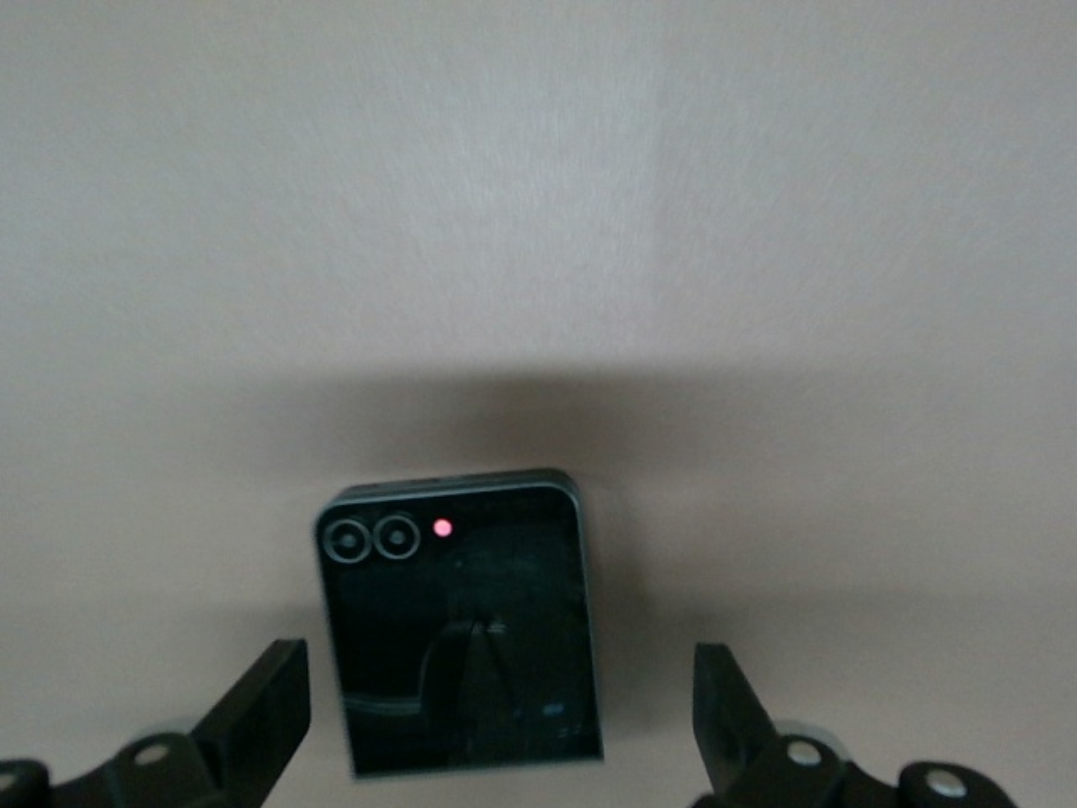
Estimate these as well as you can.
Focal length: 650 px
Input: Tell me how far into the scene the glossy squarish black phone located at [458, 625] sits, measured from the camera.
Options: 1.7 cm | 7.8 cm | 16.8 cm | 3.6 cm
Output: 16.8 cm
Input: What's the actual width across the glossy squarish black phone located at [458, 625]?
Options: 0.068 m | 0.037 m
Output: 0.068 m
